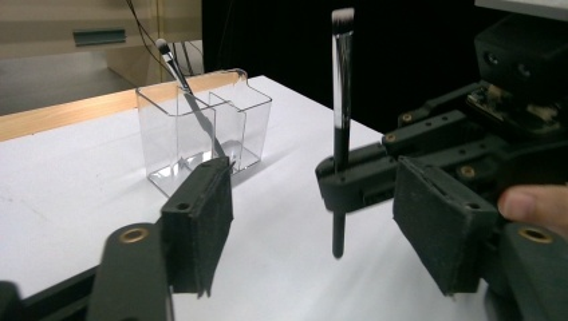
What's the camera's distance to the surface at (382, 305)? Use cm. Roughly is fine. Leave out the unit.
24
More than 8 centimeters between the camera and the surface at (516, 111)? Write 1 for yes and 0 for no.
1
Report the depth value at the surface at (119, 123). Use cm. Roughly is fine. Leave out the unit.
38
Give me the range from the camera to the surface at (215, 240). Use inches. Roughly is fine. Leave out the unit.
3
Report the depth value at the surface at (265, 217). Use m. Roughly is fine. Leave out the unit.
0.30
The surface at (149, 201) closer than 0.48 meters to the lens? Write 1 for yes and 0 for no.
1
